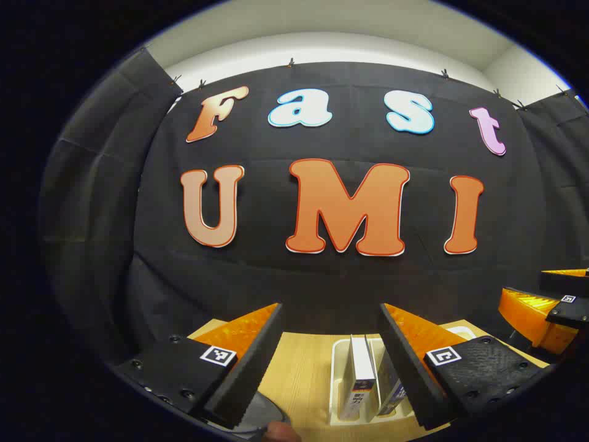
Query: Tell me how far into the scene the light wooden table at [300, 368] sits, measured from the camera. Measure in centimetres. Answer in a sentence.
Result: Looking through the camera, the light wooden table at [300, 368] is about 43.7 centimetres away.
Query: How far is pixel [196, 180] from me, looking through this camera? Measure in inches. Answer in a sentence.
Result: Looking through the camera, pixel [196, 180] is about 28.3 inches away.
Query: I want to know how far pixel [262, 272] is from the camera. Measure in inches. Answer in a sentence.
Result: From the lens, pixel [262, 272] is about 25.7 inches away.
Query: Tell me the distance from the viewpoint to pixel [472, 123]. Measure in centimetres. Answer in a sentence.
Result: In this image, the depth of pixel [472, 123] is roughly 43.9 centimetres.
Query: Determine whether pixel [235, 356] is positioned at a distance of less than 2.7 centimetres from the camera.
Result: no
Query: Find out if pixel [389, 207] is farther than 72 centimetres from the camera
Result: no
